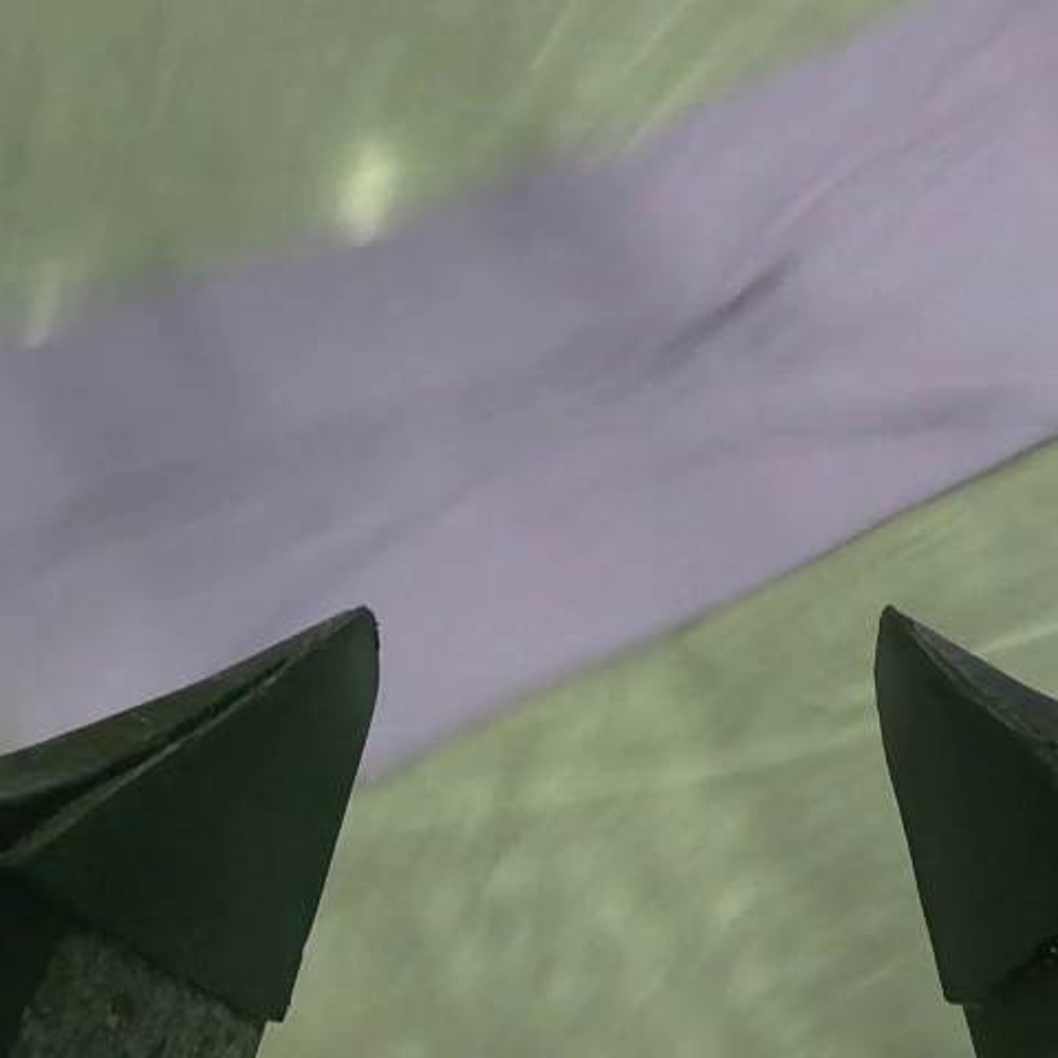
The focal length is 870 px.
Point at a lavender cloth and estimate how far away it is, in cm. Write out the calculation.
Location: (538, 424)
Edges: (511, 189), (670, 626)
Size in the image = √((670 - 511)² + (626 - 189)²) = 465 px
Real size ≈ 24.4 cm
Distance = focal length × real size / size in the image = 870 × 24.4 / 465 = 45.7 cm
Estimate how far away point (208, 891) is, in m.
0.094
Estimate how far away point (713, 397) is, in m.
0.465
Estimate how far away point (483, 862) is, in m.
0.415
